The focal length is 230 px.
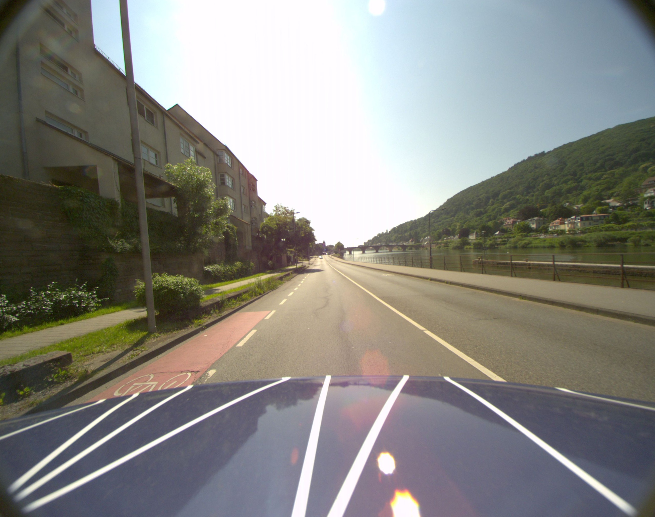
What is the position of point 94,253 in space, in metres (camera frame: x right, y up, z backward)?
(-8.06, 0.27, -7.91)

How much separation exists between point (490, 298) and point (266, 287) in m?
10.0

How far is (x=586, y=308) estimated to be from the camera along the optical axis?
596cm

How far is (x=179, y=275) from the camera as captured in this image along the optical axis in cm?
1186

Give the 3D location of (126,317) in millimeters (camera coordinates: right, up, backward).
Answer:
(-5937, -1646, -6756)

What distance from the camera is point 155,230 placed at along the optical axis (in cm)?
1089

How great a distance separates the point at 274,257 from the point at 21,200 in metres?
35.0

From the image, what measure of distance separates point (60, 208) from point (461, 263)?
18945mm

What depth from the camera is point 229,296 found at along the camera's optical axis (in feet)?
31.3

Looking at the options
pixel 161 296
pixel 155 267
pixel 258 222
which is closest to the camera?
pixel 161 296

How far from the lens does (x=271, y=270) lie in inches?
1268

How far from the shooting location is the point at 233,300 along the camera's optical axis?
8.36 metres

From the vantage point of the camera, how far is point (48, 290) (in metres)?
5.93

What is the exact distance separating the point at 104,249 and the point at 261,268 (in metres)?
23.1

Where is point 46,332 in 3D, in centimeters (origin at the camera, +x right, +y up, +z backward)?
(-642, -163, -523)

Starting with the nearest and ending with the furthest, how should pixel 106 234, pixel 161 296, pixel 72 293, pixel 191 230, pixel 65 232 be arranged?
1. pixel 161 296
2. pixel 72 293
3. pixel 65 232
4. pixel 106 234
5. pixel 191 230

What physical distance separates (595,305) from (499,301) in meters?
2.18

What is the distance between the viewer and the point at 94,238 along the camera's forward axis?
26.8 ft

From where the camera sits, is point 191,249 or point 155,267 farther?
point 191,249

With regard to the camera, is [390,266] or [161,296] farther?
[390,266]

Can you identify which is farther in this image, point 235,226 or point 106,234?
point 235,226

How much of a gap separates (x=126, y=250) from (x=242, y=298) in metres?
4.57

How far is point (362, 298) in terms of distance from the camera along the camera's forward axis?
961 centimetres
